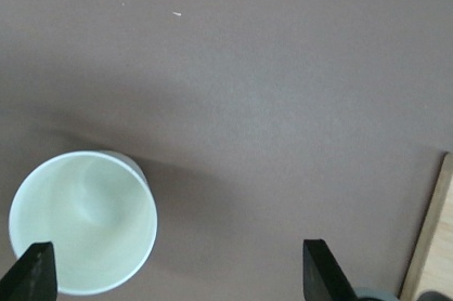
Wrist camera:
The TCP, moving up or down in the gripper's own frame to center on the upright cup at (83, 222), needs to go 4.5 cm down.
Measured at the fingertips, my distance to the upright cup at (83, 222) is 15.1 cm.
